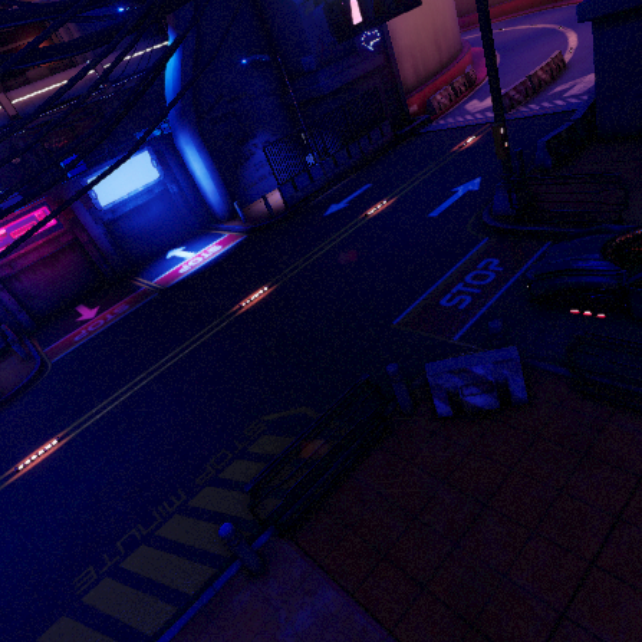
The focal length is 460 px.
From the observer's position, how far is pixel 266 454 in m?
8.97

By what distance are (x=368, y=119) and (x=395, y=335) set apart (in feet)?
58.8

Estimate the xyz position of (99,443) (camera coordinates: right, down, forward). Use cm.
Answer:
(-554, 310, 1160)

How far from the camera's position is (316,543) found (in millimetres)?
6705

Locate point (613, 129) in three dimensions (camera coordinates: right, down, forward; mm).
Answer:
(9316, -6025, 14584)

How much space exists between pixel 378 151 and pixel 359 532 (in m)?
21.5

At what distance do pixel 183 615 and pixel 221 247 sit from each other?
661 inches

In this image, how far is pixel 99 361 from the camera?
1585 centimetres

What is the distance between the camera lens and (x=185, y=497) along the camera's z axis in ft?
29.0

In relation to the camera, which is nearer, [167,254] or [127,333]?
[127,333]

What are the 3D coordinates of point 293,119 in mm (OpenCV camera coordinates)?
(-1451, -10971, 25761)

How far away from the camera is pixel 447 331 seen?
10033 millimetres

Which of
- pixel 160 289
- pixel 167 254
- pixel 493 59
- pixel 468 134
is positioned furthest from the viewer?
pixel 167 254

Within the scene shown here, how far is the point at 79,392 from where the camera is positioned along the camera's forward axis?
14.4m

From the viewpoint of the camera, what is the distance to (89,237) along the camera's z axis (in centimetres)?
2247

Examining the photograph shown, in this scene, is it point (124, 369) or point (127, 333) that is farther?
point (127, 333)

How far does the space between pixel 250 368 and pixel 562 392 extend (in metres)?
7.29

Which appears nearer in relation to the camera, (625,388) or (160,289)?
(625,388)

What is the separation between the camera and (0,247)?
65.9 feet

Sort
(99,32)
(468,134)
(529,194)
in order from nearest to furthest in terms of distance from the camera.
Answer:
(99,32) < (529,194) < (468,134)

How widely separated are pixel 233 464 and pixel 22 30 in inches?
1066

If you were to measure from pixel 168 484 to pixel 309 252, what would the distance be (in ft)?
32.6

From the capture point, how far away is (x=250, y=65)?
938 inches
